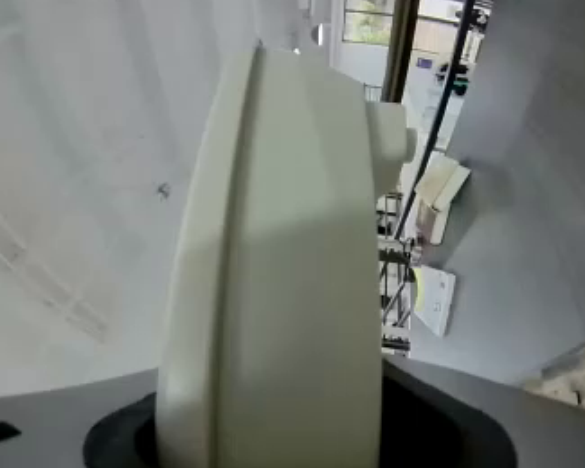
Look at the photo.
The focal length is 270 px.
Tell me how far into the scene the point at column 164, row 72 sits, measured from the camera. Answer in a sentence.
As far as I can tell, the point at column 164, row 72 is 3.21 meters from the camera.
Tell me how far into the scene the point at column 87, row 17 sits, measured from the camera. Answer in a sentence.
As far as I can tell, the point at column 87, row 17 is 1.87 meters from the camera.
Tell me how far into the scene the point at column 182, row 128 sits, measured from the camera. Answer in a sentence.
As far as I can tell, the point at column 182, row 128 is 3.93 meters from the camera.
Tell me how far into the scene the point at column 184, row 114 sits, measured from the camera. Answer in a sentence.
As far as I can tell, the point at column 184, row 114 is 3.87 meters from the camera.
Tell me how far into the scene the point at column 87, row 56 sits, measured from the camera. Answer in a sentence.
As far as I can tell, the point at column 87, row 56 is 2.06 meters from the camera.
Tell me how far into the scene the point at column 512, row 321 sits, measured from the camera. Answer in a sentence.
As far as I can tell, the point at column 512, row 321 is 0.42 meters from the camera.
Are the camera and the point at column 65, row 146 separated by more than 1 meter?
Yes
